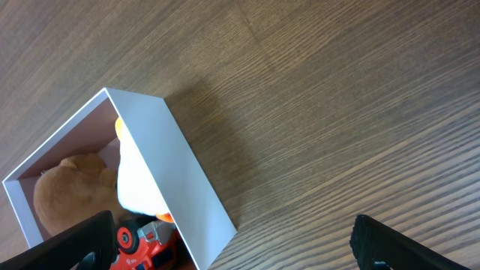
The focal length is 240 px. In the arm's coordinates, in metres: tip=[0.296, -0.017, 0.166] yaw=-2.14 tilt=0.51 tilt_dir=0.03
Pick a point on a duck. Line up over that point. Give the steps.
Duck: at (139, 188)
Spot straight below the gripper: (288, 164)
Offset right in the picture: about -0.141 m
Offset up in the picture: about -0.023 m
Picture right, in the arm's axes = (cos(yaw), sin(yaw)) = (cos(-2.14), sin(-2.14)) = (-0.539, -0.842)
Picture up, in the arm's axes = (-sin(yaw), cos(yaw)) = (0.842, -0.539)
Move = offset right * picture right + offset up * picture up = -0.141 * (-0.539, -0.842) + (-0.023) * (0.842, -0.539) = (0.057, 0.131) m
Goal = tip + move = (0.296, -0.017) + (0.057, 0.131) = (0.353, 0.114) m
Distance to move = sqrt(0.057^2 + 0.131^2) = 0.143 m
Already lined up (within 0.02 m)? 0.143 >= 0.02, so no
